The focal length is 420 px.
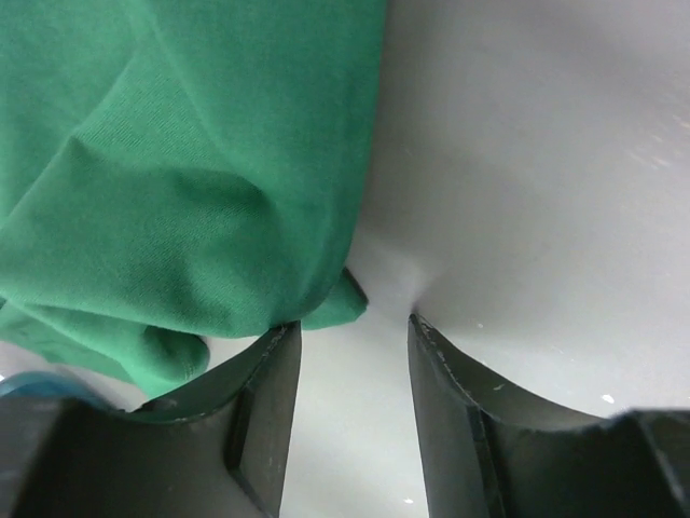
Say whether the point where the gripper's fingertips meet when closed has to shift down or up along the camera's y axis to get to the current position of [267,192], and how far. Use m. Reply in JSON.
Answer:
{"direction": "up", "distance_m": 0.038}

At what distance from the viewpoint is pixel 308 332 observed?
178 millimetres

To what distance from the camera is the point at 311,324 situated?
157mm

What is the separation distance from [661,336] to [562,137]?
6.1cm

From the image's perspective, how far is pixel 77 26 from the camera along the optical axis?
125 mm

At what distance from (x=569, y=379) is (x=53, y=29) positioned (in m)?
0.194

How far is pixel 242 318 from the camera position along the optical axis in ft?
0.421

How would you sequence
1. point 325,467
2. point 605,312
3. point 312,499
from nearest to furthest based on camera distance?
point 605,312 → point 325,467 → point 312,499

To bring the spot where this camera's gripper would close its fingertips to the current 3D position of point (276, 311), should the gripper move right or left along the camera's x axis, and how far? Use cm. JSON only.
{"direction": "left", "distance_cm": 2.3}

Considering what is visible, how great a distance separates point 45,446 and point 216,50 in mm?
93

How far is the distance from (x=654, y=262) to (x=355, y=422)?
0.147 meters

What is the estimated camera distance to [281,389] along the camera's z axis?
4.33 inches

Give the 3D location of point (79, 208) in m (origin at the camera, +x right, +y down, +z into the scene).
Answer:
(-0.084, -0.016, 0.129)

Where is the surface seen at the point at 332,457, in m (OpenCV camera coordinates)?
(-0.010, 0.110, 0.234)

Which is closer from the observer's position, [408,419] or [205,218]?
[205,218]

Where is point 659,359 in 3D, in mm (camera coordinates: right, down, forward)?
(85, 28, 115)

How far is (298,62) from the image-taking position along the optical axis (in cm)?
9.8

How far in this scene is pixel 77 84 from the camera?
0.136 meters

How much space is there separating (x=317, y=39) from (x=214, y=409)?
0.262 feet

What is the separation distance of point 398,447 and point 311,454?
0.224 ft

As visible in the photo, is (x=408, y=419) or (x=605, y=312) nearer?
(x=605, y=312)

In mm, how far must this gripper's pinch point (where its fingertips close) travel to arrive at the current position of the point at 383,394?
51

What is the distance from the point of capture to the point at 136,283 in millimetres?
128

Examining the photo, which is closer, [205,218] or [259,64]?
[259,64]

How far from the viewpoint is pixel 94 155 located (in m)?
0.129

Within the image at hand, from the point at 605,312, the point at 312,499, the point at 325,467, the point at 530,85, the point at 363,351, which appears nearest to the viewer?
the point at 530,85

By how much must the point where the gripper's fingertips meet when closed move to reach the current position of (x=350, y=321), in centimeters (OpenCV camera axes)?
(-0.1, 0.3, 0.6)
